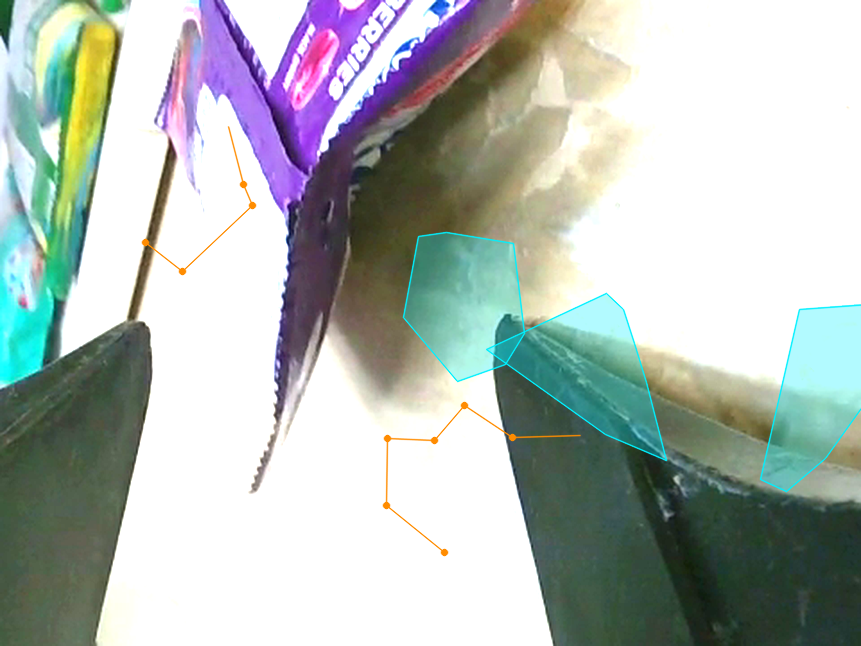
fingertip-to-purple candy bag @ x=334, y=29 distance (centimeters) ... 6.3
